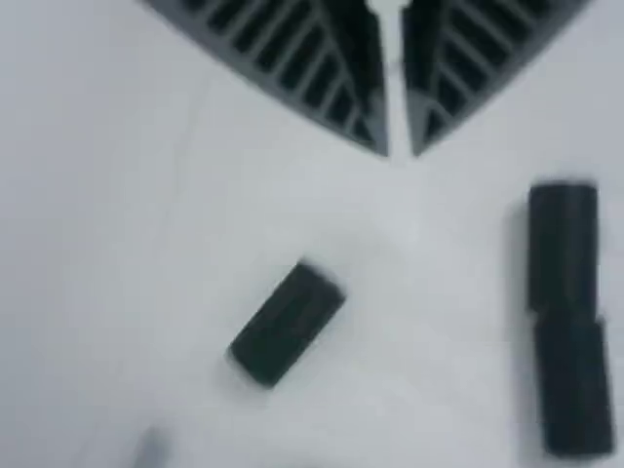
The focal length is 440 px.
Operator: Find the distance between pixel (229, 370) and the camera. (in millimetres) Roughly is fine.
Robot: Approximately 270 millimetres
